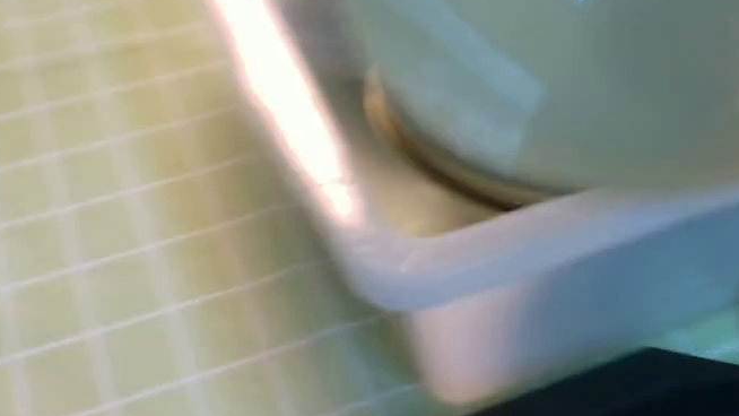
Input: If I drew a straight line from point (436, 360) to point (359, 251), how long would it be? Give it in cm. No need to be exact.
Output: 10 centimetres
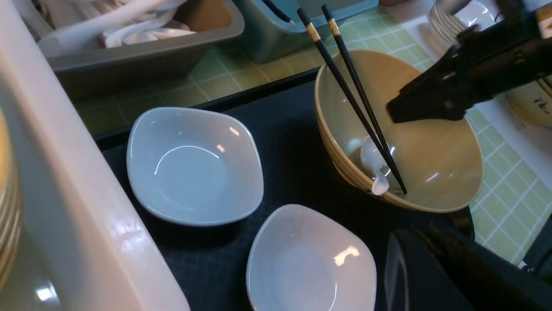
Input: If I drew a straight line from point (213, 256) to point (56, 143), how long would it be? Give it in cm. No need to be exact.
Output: 19 centimetres
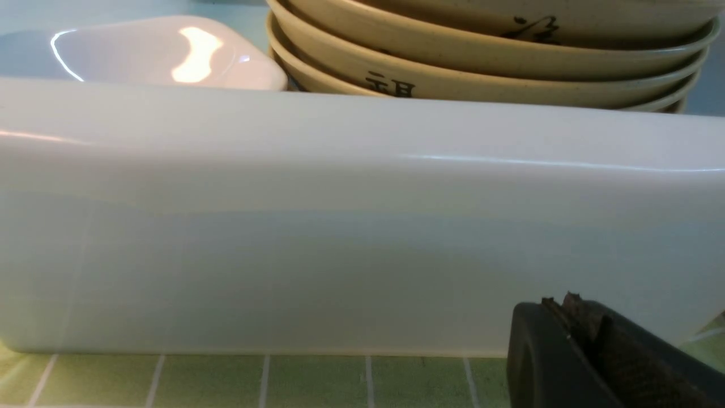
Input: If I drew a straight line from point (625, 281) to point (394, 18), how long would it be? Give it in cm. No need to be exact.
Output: 12 centimetres
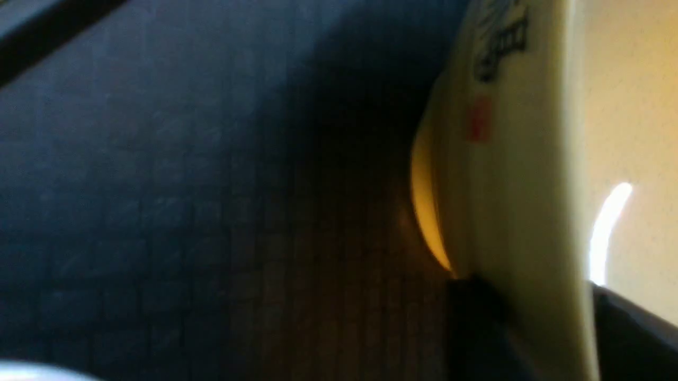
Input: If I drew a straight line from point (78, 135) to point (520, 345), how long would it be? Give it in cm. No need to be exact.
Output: 10 centimetres
